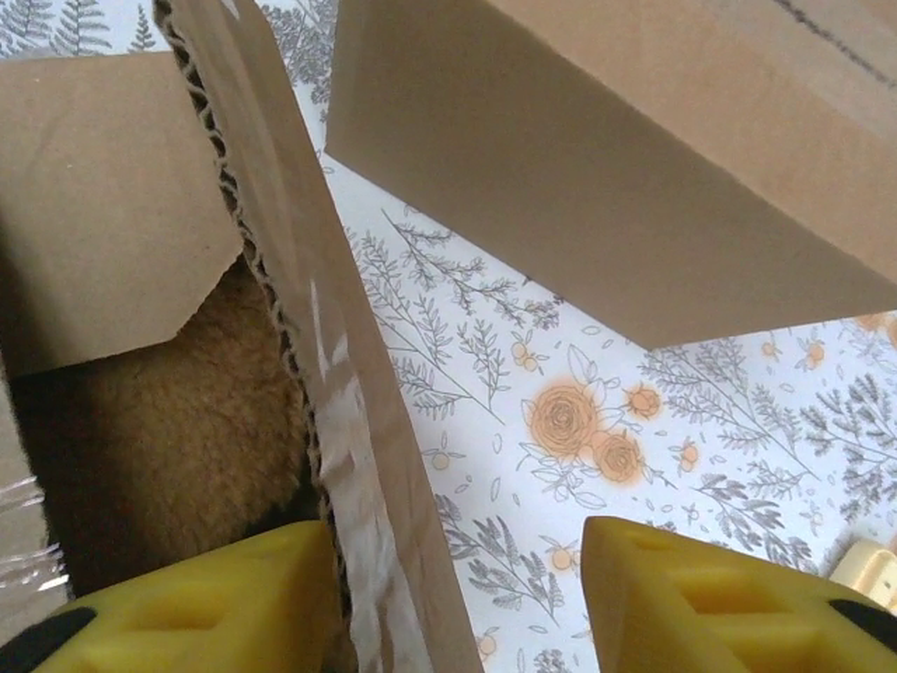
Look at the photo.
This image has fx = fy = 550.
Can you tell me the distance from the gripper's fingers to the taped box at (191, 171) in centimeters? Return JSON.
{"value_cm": 10}
